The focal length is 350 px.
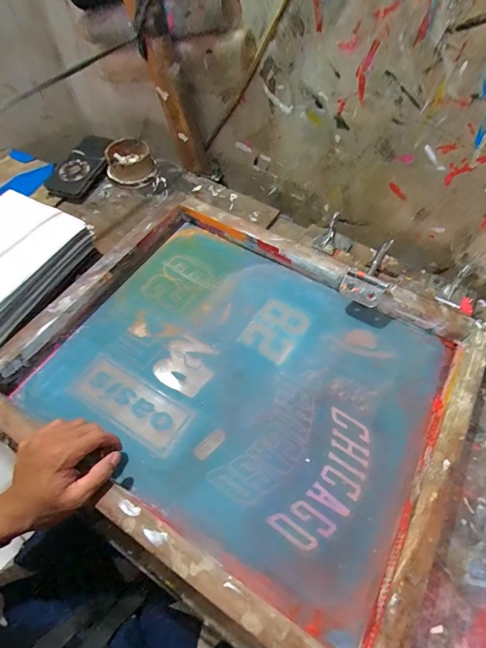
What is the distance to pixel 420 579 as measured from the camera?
33.9 centimetres

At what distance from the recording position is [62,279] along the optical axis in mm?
574

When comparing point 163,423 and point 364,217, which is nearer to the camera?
point 163,423

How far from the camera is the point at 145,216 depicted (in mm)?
620

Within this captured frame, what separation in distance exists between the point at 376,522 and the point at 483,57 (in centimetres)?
52.9

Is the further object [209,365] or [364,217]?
[364,217]

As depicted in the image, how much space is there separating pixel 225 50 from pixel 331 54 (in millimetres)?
171

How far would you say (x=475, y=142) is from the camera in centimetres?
45.3

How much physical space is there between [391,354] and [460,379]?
9.0cm

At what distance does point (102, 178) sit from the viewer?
0.74 metres

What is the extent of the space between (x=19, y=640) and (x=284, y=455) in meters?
0.33

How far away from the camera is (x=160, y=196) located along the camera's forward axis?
2.311 feet

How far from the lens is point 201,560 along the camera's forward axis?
34.3cm

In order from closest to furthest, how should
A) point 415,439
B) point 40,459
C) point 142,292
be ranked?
point 40,459 → point 415,439 → point 142,292

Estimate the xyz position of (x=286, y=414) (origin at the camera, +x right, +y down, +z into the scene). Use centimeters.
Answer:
(5.7, 11.8, 46.4)

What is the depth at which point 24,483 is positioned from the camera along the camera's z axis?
359 millimetres

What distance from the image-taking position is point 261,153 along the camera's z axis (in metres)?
0.66

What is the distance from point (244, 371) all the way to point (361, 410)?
0.540 feet

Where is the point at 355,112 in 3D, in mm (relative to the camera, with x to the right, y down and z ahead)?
(162, -306, 513)

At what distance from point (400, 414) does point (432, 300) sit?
0.18 metres

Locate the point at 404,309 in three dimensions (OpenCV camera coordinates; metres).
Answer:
(0.239, -0.021, 0.523)

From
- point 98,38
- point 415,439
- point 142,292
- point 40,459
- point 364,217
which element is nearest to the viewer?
point 40,459

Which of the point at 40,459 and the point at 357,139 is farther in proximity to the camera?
the point at 357,139
